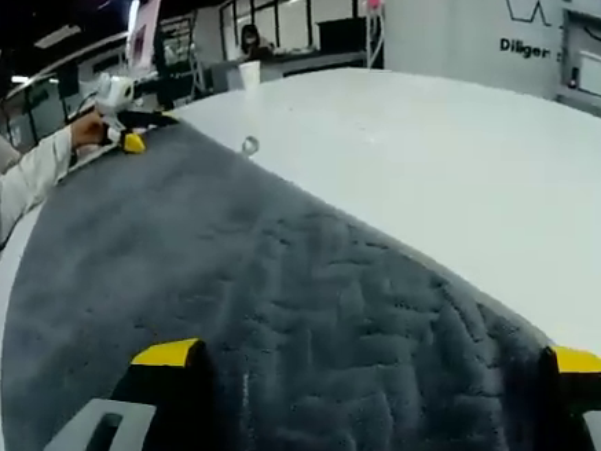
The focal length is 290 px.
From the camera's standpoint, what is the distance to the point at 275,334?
13.0 centimetres

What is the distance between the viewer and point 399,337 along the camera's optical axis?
116 mm

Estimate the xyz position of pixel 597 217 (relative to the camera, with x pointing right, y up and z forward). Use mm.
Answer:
(243, 4, 148)

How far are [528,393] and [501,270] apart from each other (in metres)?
0.080

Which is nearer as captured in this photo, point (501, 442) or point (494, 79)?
point (501, 442)

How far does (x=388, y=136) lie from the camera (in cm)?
32.9

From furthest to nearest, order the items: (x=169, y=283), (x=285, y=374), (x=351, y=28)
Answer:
1. (x=351, y=28)
2. (x=169, y=283)
3. (x=285, y=374)

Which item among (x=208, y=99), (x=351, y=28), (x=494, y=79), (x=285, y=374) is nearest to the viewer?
(x=285, y=374)

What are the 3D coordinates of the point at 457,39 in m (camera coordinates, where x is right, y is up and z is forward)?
(1.267, 1.636, 1.874)

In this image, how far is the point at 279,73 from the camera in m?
2.212

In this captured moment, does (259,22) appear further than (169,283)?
Yes

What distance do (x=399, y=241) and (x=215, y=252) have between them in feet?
0.393

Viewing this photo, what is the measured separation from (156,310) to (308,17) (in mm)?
4909

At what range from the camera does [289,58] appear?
2.354 meters

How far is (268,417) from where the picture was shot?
97mm

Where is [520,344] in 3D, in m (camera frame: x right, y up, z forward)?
(0.094, -0.055, 0.094)

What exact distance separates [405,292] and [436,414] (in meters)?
0.066

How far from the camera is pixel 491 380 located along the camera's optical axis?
87mm

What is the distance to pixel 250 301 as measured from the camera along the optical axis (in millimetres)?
149

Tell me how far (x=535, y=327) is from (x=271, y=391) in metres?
0.126

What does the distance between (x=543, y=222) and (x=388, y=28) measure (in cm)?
285.1

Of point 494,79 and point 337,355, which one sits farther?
point 494,79

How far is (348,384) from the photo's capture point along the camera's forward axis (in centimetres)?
10.3
